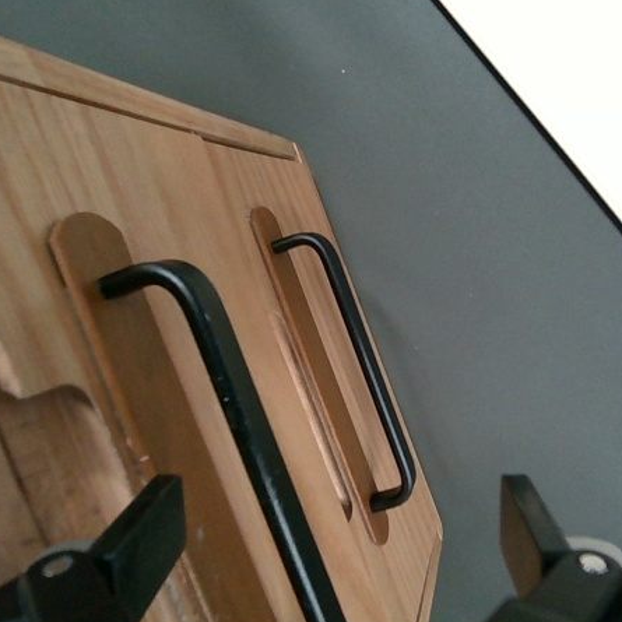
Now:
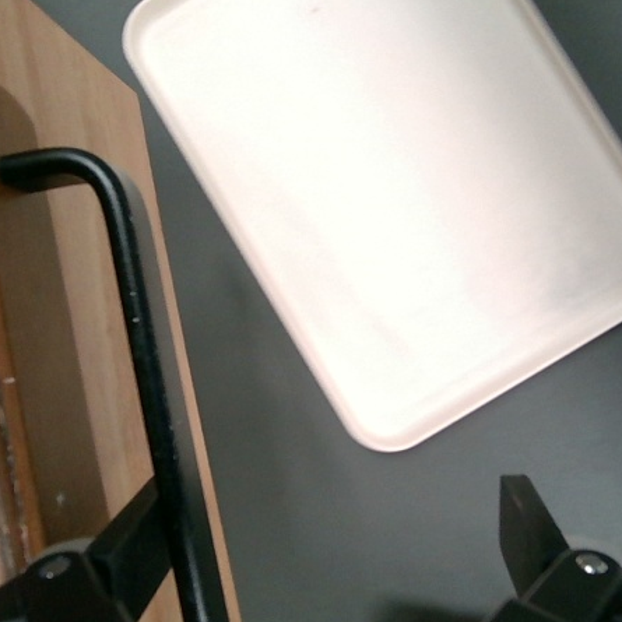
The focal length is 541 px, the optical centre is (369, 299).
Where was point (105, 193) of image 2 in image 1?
moved
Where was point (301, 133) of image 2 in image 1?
[614, 3]
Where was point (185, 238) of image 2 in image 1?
[494, 142]
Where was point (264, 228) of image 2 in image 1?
[581, 117]
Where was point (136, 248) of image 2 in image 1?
moved
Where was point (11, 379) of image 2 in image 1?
moved
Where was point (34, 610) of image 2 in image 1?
on the gripper
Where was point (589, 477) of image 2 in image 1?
out of view
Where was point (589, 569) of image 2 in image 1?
on the gripper
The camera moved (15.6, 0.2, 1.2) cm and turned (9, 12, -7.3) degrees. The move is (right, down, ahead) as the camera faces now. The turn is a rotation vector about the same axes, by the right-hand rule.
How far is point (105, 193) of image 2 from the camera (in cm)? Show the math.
In image 1: it moved, so can't triangulate
Estimated depth ≈ 13.4 cm
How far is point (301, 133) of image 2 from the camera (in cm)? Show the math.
In image 1: (614, 3)
Lens distortion: small
Corrected for the turn = (614, 3) rotated by (-9, -12, 7.3) degrees = (502, 143)
Parallax in x = 502 − 301 = 201 px
Pixels from centre = 502 − 369 = 133 px
Depth = (focal length × move right − pixels from centre × move ahead) ÷ parallax = (541 × 15.6 − 133 × 1.2) ÷ 201 = (8439.6 − 159.6) ÷ 201 = 8280 ÷ 201 = 41.2 cm
